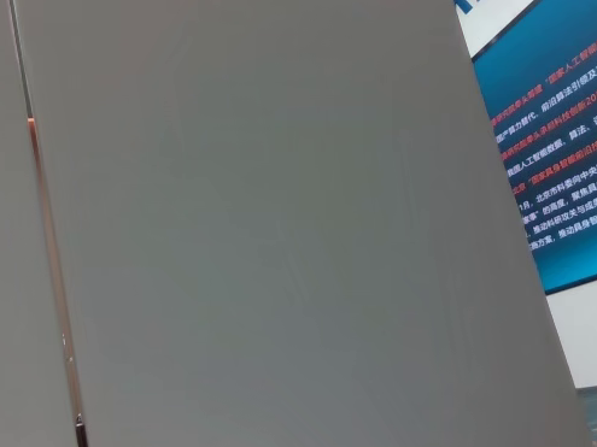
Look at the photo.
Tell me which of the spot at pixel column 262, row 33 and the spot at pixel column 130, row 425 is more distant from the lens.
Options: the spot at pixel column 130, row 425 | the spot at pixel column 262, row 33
the spot at pixel column 262, row 33
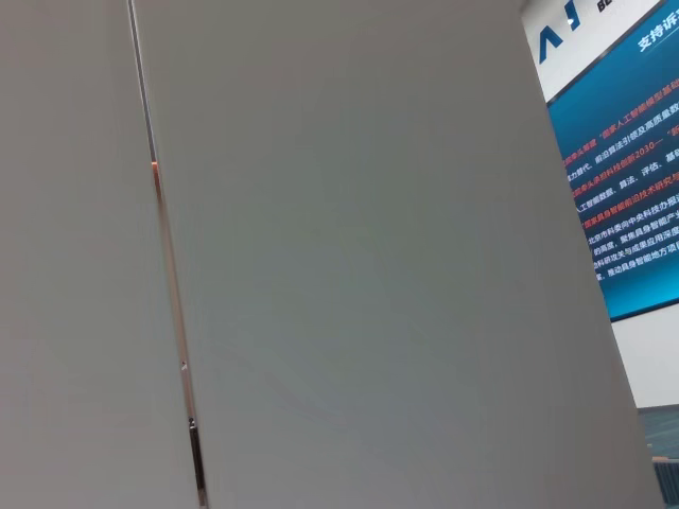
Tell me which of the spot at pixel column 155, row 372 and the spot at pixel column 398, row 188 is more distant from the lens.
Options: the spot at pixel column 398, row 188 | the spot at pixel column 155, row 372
the spot at pixel column 398, row 188
